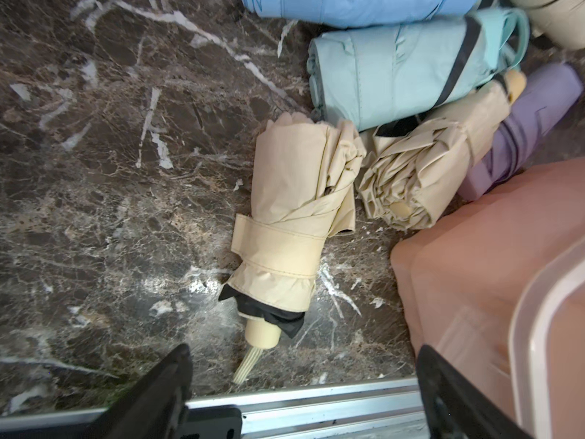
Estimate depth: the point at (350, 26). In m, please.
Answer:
It's roughly 0.18 m from the lens.
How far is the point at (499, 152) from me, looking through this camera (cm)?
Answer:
Its depth is about 24 cm.
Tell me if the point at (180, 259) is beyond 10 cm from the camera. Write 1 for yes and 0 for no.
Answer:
1
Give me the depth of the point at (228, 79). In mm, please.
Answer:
195 mm or so.
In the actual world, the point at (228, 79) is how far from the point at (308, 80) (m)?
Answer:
That's roughly 0.07 m.
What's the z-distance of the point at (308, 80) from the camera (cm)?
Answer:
Roughly 21 cm from the viewpoint.
